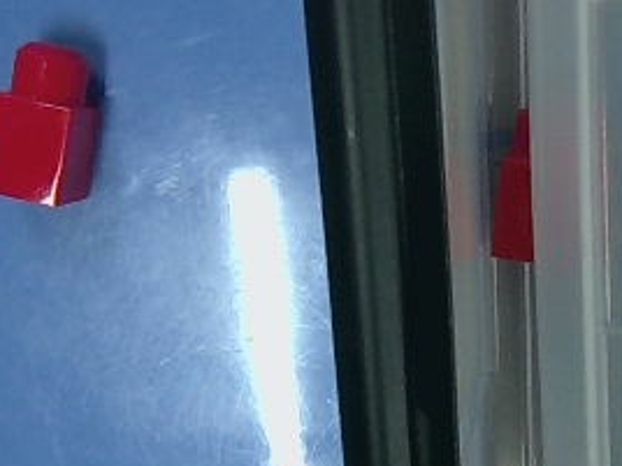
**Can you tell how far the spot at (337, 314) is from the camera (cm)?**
~25.6 cm

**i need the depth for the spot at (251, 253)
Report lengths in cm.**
~43.7 cm

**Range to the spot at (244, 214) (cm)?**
~43.6 cm

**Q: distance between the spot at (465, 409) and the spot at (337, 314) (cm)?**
~4.1 cm

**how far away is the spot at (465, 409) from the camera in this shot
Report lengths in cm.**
~26.3 cm

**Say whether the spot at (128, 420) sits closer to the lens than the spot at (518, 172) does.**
no

